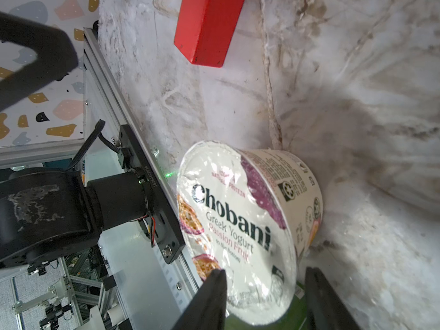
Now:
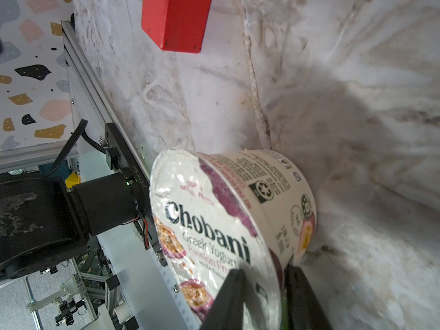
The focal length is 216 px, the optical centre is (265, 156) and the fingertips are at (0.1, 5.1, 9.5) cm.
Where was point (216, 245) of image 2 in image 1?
[236, 230]
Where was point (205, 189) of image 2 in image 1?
[238, 181]
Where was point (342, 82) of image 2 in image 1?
[347, 100]
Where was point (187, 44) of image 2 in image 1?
[213, 59]
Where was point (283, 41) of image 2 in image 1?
[299, 63]
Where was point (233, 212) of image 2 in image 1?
[264, 205]
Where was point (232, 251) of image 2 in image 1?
[251, 237]
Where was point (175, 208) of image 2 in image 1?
[202, 190]
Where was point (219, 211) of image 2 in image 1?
[249, 202]
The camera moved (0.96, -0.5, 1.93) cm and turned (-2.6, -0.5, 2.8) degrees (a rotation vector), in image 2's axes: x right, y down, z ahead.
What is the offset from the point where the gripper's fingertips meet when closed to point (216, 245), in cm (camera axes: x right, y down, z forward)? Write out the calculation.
Same point in image 1: (236, 230)
Lens distortion: small
Without the rotation = (236, 230) rotated by (2.6, 0.5, -2.8) degrees = (242, 220)
Parallax in x = 242 - 216 = 26 px
Pixels from centre = 242 - 265 = -23 px
Depth = (focal length * move right - pixels from centre * move ahead) / parallax = (216 * 0.96 - (-23) * 1.93) / 26 = (207.36 - (-44.39)) / 26 = 251.75 / 26 = 9.7 cm
Right of the camera: about -2.2 cm
Down from the camera: about 3.7 cm
From the fingertips = (right, down, depth) - fingertips = (-2.2, 3.7, 9.7) - (0.1, 5.1, 9.5) = (-2.3, -1.4, 0.2) cm
Between the fingers? maybe
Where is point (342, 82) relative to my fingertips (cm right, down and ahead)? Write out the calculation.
Same point in image 1: (347, 100)
Lens distortion: small
Without the rotation = (347, 100) rotated by (2.6, 0.5, -2.8) degrees = (347, 85)
Parallax in x = 347 - 342 = 5 px, too small to triangulate
Depth by eye: about 10.0 cm
Right of the camera: about 3.5 cm
Down from the camera: about -3.2 cm
From the fingertips = (right, down, depth) - fingertips = (3.5, -3.2, 10.0) - (0.1, 5.1, 9.5) = (3.4, -8.3, 0.5) cm
Between the fingers? no
